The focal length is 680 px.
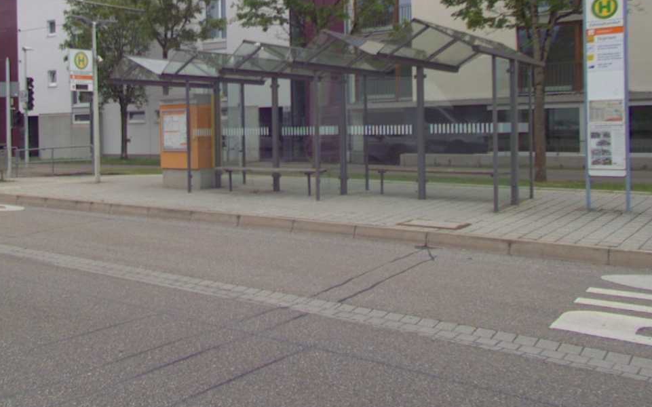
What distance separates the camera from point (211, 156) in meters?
14.2

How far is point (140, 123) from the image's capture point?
33.4 m

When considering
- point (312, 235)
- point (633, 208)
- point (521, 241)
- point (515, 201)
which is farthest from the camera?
point (515, 201)

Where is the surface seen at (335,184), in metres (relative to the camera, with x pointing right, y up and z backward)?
(0.16, 0.39, -14.71)

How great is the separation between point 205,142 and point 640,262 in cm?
872

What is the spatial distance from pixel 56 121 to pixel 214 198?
25.5 meters

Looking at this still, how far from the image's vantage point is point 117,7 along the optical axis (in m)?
24.5

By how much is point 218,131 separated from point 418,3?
15052 mm

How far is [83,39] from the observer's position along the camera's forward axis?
94.7ft

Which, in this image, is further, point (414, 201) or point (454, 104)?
point (454, 104)

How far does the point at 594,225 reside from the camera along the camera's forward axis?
30.7ft

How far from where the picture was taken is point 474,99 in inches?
1021

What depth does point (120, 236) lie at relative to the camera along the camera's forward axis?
9.75 m

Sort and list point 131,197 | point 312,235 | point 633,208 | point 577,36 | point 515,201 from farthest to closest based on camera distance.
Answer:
point 577,36 → point 131,197 → point 515,201 → point 633,208 → point 312,235

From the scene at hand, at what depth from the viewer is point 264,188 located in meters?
14.3

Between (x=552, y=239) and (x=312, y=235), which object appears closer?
(x=552, y=239)

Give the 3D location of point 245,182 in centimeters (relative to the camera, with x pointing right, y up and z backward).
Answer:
(-180, 44, -1509)

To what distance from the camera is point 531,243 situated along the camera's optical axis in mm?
8307

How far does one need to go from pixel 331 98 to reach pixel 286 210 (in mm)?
18482

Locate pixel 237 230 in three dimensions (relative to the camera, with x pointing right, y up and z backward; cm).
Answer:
(-132, -40, -1006)

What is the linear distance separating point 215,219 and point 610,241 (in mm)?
5358

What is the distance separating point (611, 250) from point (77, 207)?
889 centimetres
